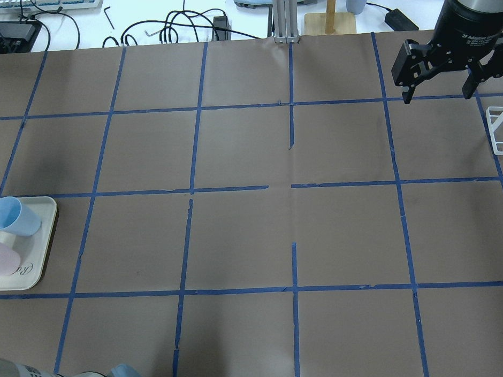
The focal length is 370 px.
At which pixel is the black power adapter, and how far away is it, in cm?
(395, 19), 116.2 cm
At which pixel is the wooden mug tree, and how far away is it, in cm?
(329, 22), 114.4 cm
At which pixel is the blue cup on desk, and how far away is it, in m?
(355, 7), 1.179 m
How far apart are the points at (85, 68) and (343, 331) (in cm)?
100.0
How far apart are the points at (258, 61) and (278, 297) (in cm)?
64.8
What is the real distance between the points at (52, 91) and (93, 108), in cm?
14.5
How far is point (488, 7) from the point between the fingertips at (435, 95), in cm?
18.6
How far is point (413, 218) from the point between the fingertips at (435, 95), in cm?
33.9
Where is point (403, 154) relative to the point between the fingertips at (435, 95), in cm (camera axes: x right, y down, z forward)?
5.6, 5.5, 33.1
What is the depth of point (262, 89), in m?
1.005
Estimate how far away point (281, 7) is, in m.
0.955
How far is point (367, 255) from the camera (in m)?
0.805
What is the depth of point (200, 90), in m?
1.019
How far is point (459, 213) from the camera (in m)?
0.835
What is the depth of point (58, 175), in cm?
93.7
